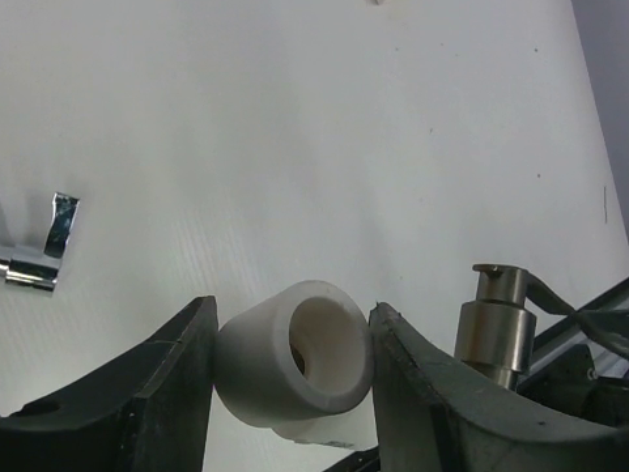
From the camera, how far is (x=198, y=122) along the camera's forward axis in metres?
0.392

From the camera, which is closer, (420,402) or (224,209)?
(420,402)

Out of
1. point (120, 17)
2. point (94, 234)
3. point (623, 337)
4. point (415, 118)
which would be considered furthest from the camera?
point (415, 118)

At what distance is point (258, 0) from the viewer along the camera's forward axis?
42.9cm

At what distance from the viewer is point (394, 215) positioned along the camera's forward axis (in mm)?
488

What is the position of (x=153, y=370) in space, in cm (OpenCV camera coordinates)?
(-2.9, 2.4, 9.1)

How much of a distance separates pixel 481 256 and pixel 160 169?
1.133 ft

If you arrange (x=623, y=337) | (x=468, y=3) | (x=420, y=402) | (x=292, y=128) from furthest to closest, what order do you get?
(x=468, y=3), (x=292, y=128), (x=623, y=337), (x=420, y=402)

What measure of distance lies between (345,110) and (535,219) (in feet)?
0.913

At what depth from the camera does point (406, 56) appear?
51.3cm

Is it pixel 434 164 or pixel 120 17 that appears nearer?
pixel 120 17

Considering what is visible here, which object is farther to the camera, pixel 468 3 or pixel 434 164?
pixel 468 3

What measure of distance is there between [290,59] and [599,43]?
48.7 centimetres

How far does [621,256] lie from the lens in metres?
0.690

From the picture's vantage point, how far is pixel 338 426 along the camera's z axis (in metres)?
0.139

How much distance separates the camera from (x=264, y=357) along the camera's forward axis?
0.118 metres

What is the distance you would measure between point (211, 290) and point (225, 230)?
48 millimetres

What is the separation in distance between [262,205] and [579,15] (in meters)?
0.570

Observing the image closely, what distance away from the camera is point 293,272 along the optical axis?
425mm

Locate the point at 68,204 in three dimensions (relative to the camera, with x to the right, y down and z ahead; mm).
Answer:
(-153, -20, 311)

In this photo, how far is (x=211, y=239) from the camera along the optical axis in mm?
390

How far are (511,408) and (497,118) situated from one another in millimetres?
553

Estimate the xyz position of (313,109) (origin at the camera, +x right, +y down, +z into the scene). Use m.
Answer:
(-0.002, -0.110, 0.449)
